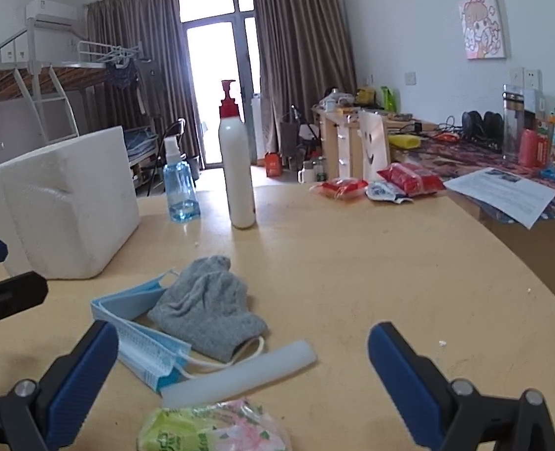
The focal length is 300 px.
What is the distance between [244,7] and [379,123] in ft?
10.998

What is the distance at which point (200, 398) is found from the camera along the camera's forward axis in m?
0.162

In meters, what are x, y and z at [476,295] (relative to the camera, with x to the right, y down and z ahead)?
(0.194, 0.064, 0.241)

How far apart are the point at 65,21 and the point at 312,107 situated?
3267 millimetres

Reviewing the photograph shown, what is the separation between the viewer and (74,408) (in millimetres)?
60

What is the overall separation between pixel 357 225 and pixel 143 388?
31.5 centimetres

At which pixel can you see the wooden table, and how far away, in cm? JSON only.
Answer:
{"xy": [390, 276], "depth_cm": 28.6}

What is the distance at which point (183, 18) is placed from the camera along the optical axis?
3076 millimetres

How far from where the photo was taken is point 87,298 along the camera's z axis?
10.74 inches

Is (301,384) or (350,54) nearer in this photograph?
(301,384)

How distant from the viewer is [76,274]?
0.301 metres

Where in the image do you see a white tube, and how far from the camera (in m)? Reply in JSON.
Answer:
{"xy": [240, 374], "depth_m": 0.179}

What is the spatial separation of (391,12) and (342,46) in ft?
4.611

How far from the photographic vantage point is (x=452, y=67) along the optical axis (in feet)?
3.930

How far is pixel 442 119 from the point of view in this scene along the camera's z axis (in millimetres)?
1434

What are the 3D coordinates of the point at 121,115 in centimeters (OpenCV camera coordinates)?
(-200.7, -148.3, 342.2)

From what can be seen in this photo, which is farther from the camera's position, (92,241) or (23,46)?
(23,46)

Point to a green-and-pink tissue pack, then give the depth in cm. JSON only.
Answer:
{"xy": [215, 443], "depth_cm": 11.3}

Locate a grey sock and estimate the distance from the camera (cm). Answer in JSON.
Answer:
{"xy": [205, 308], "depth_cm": 22.8}

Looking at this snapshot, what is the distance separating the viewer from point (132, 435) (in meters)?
0.138
